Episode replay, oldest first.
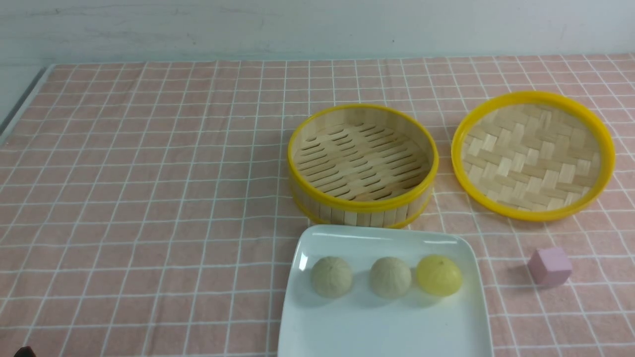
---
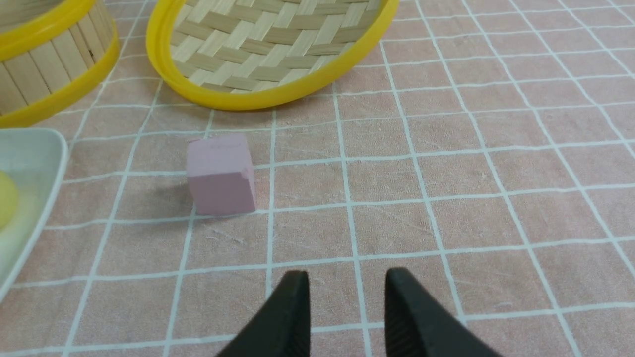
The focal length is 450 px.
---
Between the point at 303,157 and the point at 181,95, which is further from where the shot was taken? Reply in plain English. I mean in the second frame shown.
The point at 181,95.
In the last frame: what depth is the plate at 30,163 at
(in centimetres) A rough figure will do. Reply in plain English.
Maybe 30 centimetres.
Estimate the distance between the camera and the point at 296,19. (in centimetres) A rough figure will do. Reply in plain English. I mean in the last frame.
Looks like 40 centimetres.
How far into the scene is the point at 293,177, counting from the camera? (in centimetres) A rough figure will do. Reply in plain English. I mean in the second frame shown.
Roughly 30 centimetres from the viewpoint.
